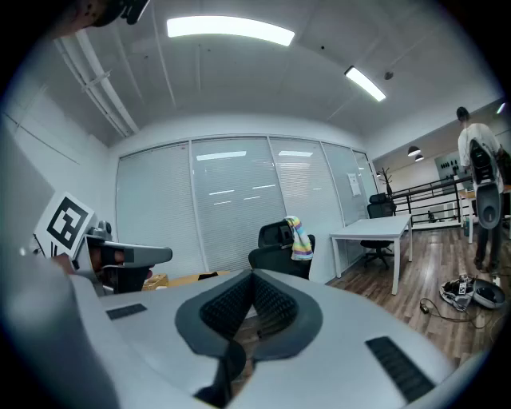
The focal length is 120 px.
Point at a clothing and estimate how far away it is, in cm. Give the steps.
Position in the image: (300, 237)
Edges: (296, 217), (303, 260)
Apparent span = √((303 − 296)² + (260 − 217)²) = 44 px
Real span ≈ 26.9 cm
Depth = focal length × real span / apparent span = 120 × 26.9 / 44 = 73.4 cm
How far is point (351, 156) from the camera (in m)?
2.130
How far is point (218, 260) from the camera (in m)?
1.229
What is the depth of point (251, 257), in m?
0.764
